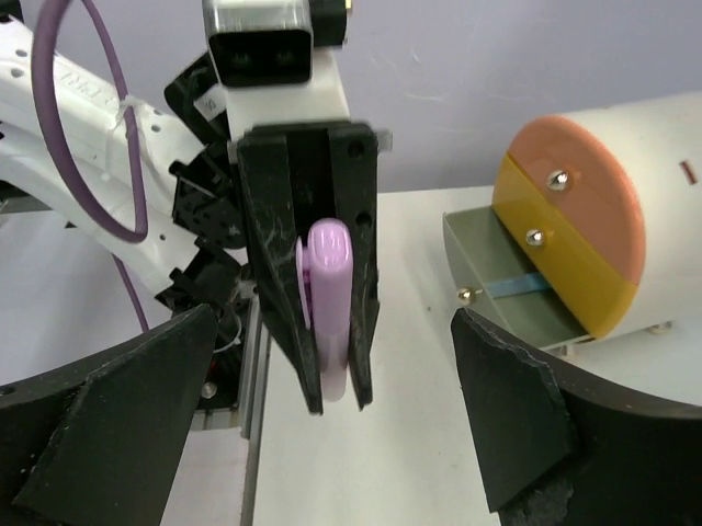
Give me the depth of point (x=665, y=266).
13.9 in
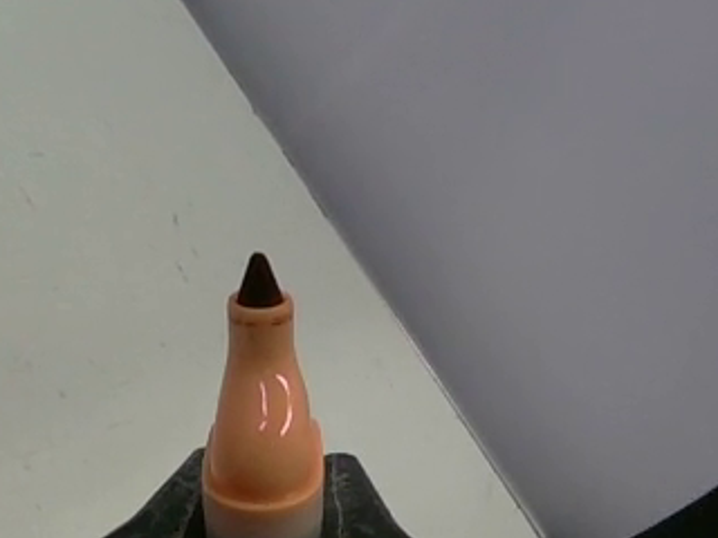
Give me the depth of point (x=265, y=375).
4.1 in
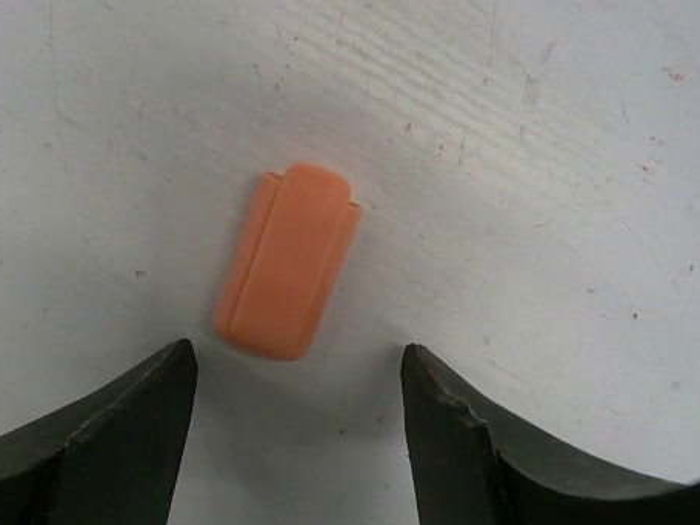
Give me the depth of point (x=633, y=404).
6.3 in
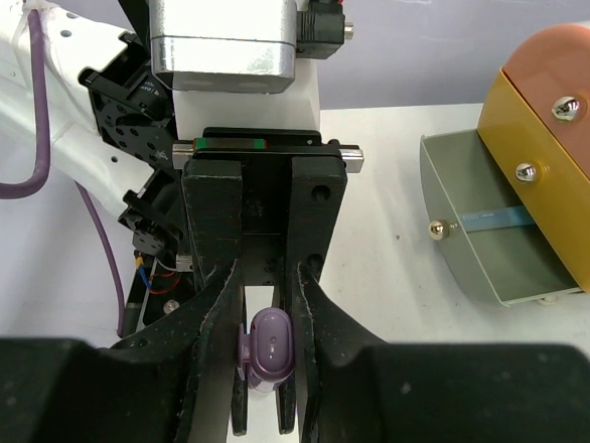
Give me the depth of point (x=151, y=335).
3.1 in
